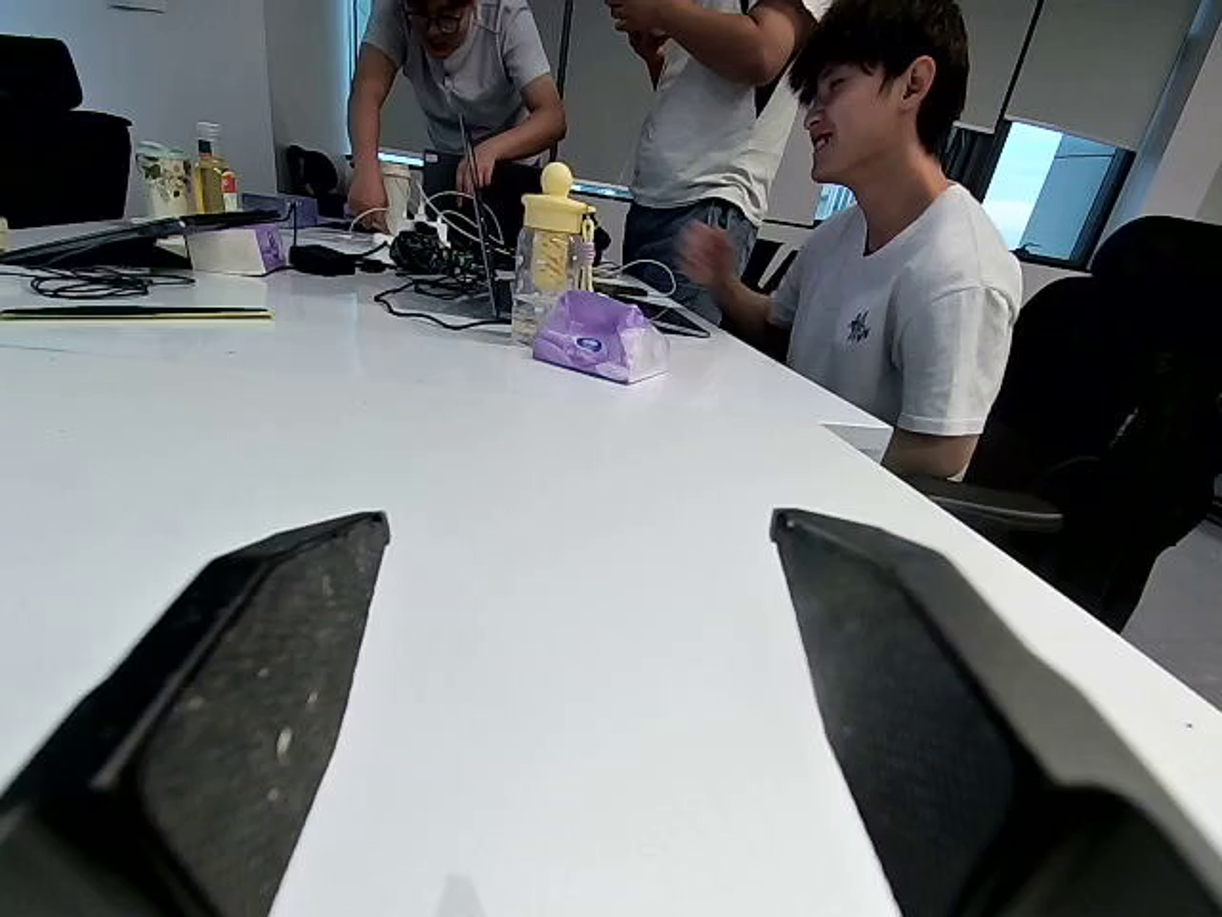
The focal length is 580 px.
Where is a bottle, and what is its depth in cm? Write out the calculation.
Position in the image: (548, 266)
Opposite edges: (519, 250), (577, 258)
Span in the image = √((577 − 519)² + (258 − 250)²) = 59 px
Actual span ≈ 6.5 cm
Distance = focal length × actual span ÷ span in the image = 580 × 6.5 ÷ 59 = 63.9 cm
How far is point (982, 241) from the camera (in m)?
0.720
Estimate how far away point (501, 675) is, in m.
0.209
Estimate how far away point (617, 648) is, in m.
0.232
